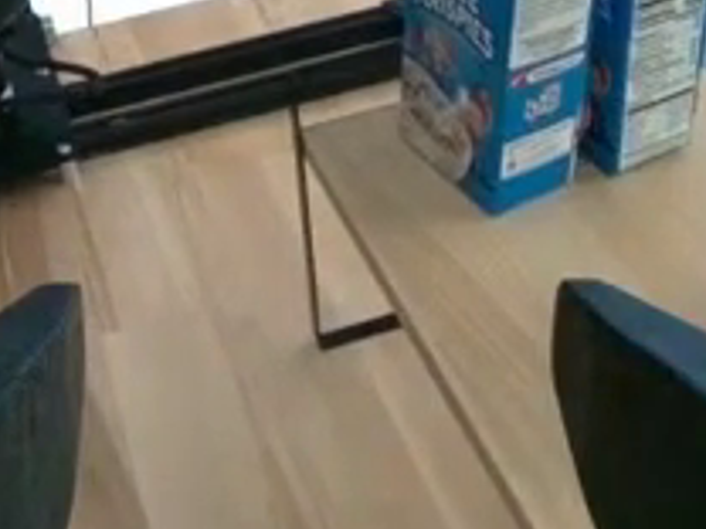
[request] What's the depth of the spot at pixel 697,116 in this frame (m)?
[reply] 0.515 m
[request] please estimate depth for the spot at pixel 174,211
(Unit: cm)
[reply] 72.4 cm
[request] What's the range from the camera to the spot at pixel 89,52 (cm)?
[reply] 87.6 cm
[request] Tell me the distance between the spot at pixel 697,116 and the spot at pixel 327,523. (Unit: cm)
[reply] 25.7 cm
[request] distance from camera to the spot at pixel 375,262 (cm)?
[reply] 46.4 cm
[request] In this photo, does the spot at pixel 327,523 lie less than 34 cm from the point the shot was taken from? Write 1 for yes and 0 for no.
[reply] 0
